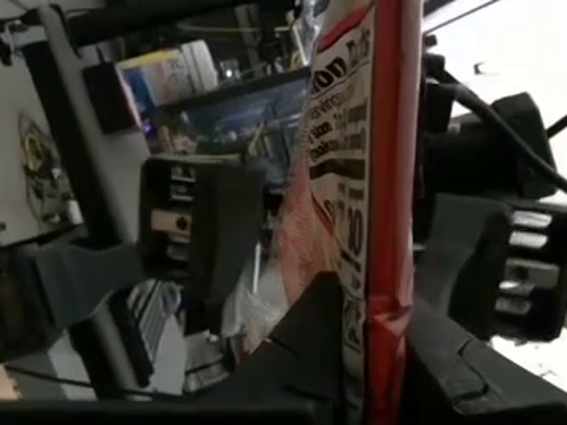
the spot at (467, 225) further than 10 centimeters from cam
yes
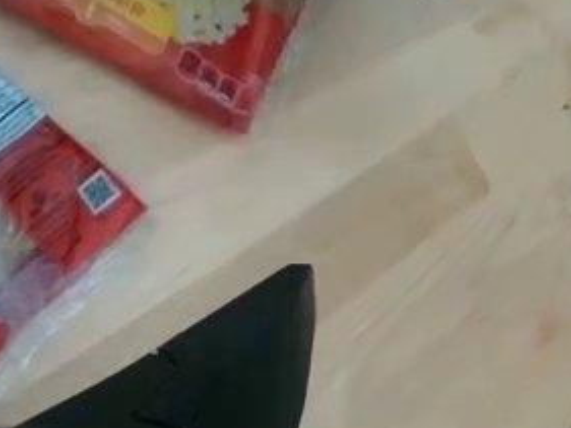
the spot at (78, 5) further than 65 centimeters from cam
no
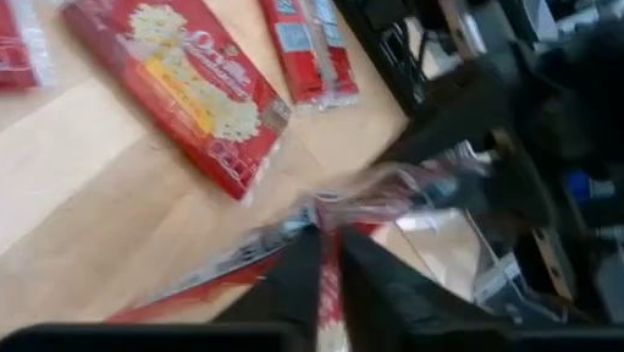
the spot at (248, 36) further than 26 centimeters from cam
yes
